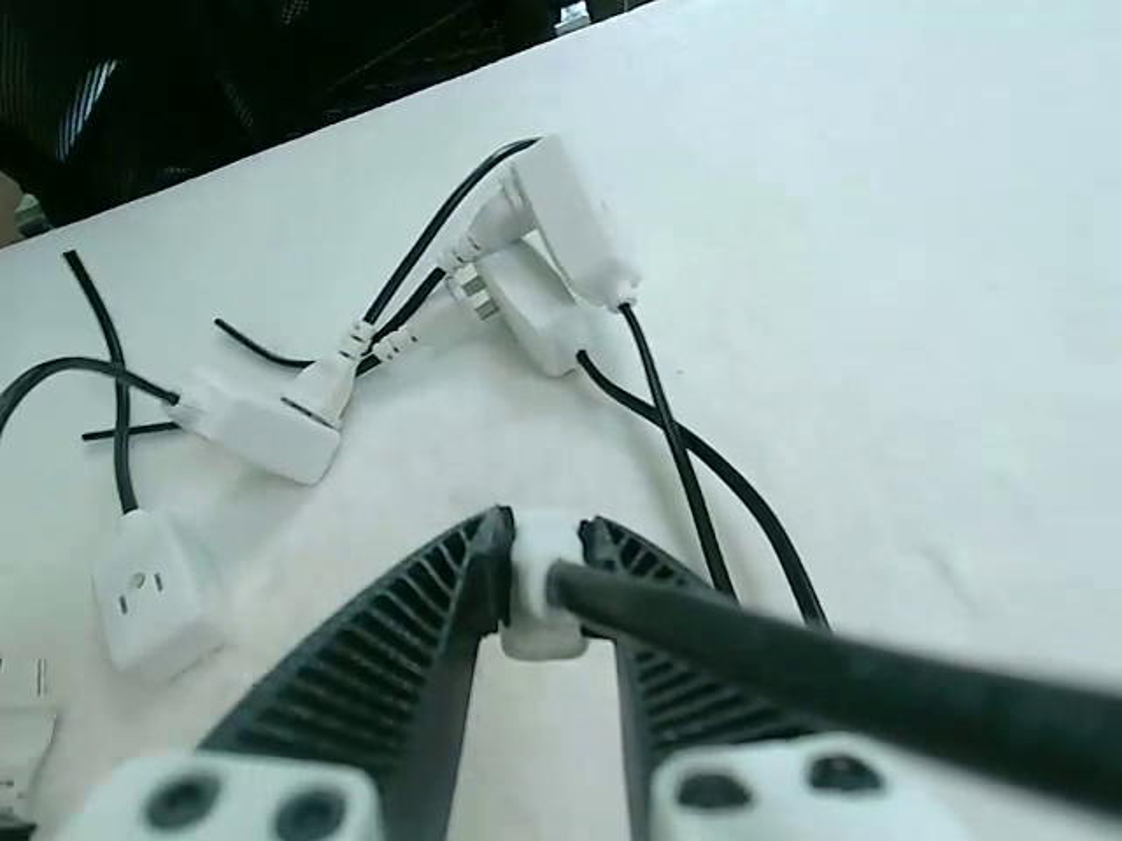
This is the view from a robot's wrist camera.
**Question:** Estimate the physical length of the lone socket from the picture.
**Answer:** It comes to about 53 mm.

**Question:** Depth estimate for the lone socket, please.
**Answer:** Looks like 234 mm.

